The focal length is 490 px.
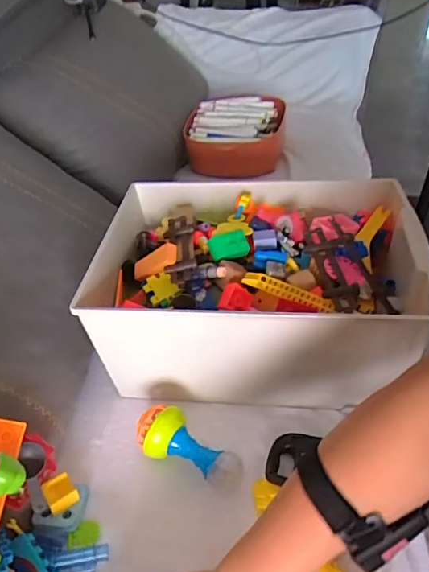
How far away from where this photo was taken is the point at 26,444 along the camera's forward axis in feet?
1.681

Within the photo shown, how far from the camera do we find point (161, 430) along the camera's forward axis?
56.6 cm

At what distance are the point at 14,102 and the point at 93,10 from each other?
0.483 m

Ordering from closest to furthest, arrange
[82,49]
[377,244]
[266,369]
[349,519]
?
[349,519] → [266,369] → [377,244] → [82,49]

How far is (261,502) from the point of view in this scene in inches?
20.54

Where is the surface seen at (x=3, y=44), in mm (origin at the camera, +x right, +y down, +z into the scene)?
(-450, -516, 1025)

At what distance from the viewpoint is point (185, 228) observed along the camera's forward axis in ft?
2.224

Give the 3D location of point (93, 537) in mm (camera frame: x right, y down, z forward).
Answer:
(-130, 271, 521)

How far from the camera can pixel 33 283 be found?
63.8 cm

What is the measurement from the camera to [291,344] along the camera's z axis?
54.4 cm

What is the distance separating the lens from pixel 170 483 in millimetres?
554

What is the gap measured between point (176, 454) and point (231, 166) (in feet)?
2.466

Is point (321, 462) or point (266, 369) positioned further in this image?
point (266, 369)

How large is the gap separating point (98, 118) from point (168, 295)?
22.32 inches

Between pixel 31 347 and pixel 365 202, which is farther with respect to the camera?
pixel 365 202

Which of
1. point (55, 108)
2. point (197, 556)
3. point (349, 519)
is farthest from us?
point (55, 108)

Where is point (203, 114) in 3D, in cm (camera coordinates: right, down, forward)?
(-2.7, -41.0, 115.8)

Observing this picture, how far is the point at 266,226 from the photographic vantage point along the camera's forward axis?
26.88 inches

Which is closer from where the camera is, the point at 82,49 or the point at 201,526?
the point at 201,526

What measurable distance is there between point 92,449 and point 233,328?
0.240 meters

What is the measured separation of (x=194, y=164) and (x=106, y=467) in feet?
2.458

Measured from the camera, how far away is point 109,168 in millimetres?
1050

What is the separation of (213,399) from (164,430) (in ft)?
0.319
